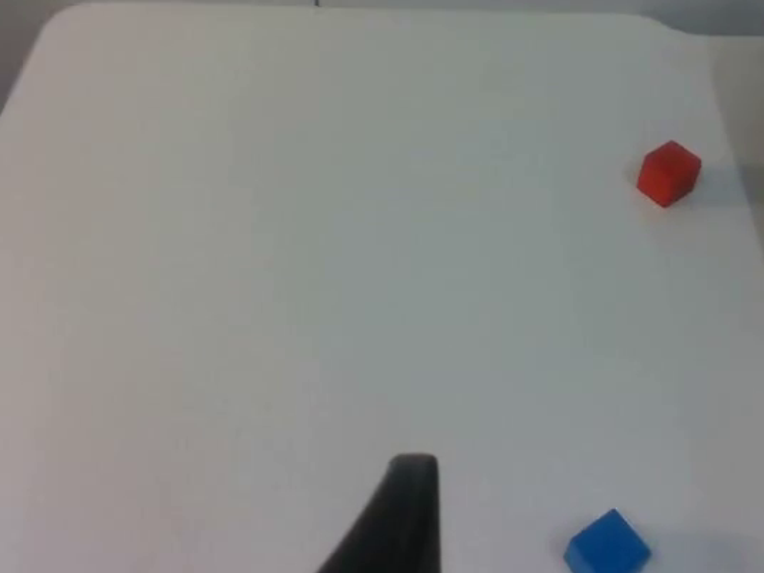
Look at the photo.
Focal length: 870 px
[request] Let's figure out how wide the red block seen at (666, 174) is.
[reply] ~41 millimetres
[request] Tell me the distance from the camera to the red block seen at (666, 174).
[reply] ~574 millimetres
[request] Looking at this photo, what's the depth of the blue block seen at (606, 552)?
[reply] ~423 millimetres
